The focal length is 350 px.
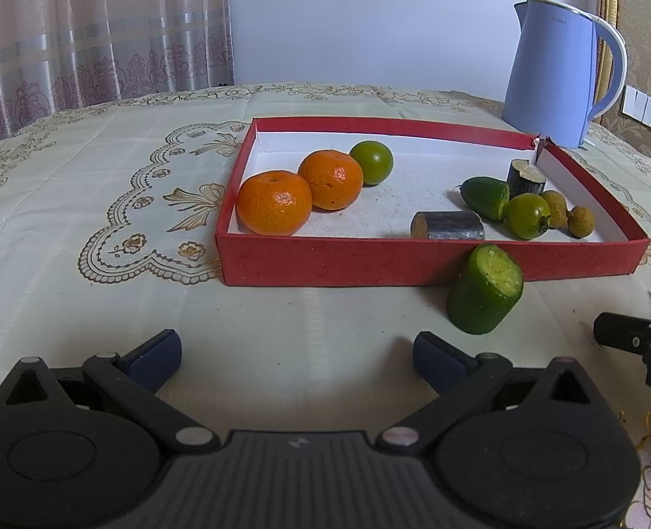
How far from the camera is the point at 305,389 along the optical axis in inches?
5.51

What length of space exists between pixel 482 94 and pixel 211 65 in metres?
0.97

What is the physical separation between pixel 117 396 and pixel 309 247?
0.11 m

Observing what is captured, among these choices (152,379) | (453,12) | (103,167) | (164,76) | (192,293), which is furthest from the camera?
(164,76)

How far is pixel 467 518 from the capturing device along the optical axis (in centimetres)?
4.0

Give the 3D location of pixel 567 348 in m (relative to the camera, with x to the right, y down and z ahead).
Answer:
(0.135, 0.047, 0.157)

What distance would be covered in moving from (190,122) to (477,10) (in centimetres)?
98.0

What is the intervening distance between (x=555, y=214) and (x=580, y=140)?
1.181ft

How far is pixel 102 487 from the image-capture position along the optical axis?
0.04 meters

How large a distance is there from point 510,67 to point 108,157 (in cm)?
115.6

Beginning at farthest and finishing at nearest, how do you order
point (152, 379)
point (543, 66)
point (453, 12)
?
point (453, 12) → point (543, 66) → point (152, 379)

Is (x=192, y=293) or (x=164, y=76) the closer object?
(x=192, y=293)

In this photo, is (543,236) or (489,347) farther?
(543,236)

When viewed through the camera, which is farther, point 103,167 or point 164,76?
point 164,76

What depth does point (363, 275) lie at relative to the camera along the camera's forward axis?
18.0 centimetres

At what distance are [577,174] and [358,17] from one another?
968mm

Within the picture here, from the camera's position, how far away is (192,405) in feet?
0.42

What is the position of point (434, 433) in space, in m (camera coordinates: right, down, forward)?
(0.022, 0.034, 0.063)

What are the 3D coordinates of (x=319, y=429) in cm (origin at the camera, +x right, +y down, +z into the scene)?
(-0.1, 6.4, 12.6)

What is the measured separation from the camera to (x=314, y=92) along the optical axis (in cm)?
51.0

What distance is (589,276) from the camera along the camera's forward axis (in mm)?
201

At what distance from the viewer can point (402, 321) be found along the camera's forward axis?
0.17m

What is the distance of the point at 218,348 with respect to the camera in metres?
0.15
